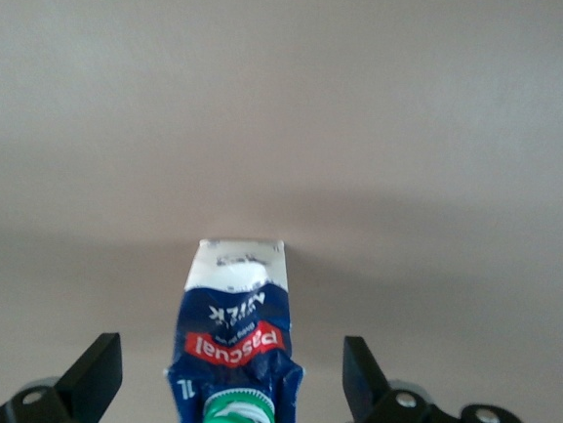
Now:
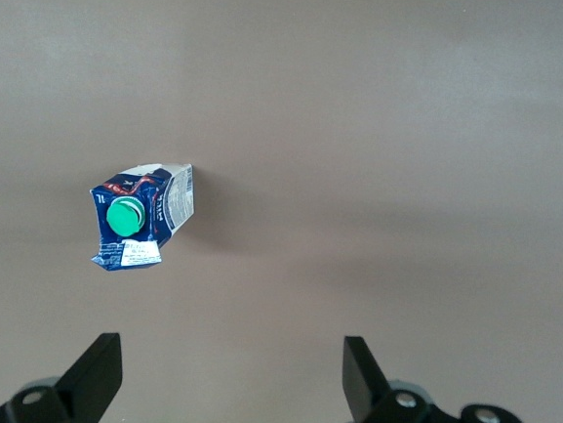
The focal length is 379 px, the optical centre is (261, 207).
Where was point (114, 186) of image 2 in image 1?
[204, 341]
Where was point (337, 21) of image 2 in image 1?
[533, 37]
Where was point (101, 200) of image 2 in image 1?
[188, 392]
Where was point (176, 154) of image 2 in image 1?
[261, 225]
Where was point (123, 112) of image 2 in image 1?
[185, 160]
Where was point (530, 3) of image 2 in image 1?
out of view
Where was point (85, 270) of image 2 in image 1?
hidden
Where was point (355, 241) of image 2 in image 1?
[510, 359]
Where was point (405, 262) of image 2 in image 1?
out of view
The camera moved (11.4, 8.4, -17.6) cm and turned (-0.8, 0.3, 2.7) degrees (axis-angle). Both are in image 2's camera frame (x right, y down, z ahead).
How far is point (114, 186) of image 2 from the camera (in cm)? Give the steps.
In image 1: (204, 341)
Lens distortion: small
Corrected for the turn = (204, 341) rotated by (0.8, -0.3, -2.7) degrees = (208, 338)
Parallax in y = 338 - 186 = 152 px
Pixels from centre = 338 - 207 = 131 px
Depth = (focal length × move down - pixels from centre × move ahead) / parallax = (379 × 8.4 - 131 × (-17.6)) / 152 = (3183.6 - (-2305.6)) / 152 = 5489.2 / 152 = 36.1 cm
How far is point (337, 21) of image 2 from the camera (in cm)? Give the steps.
In image 1: (533, 37)
Lens distortion: small
Corrected for the turn = (533, 37) rotated by (0.8, -0.3, -2.7) degrees = (523, 19)
Parallax in x = 523 - 337 = 186 px
Pixels from centre = 523 - 261 = 262 px
Depth = (focal length × move right - pixels from centre × move ahead) / parallax = (379 × 11.4 - 262 × (-17.6)) / 186 = (4320.6 - (-4611.2)) / 186 = 8931.8 / 186 = 48.0 cm
